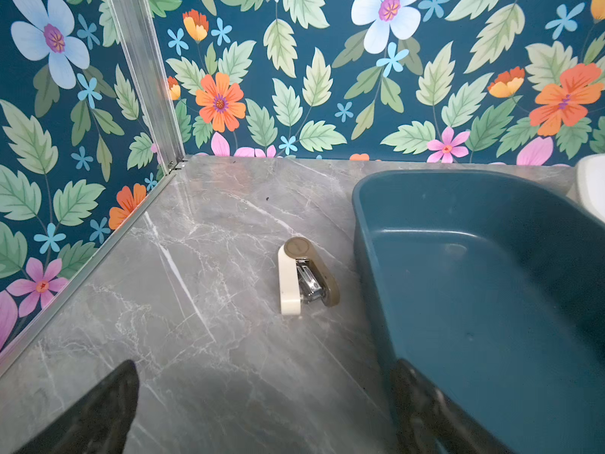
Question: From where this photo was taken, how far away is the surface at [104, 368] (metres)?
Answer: 0.172 m

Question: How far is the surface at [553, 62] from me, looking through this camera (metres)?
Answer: 0.373 m

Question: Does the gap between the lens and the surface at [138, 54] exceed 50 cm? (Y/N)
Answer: N

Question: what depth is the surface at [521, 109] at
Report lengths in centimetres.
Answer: 40.7 cm

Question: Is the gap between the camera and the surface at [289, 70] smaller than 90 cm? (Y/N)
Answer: Y

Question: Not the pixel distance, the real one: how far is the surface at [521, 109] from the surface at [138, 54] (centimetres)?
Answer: 55.7 cm

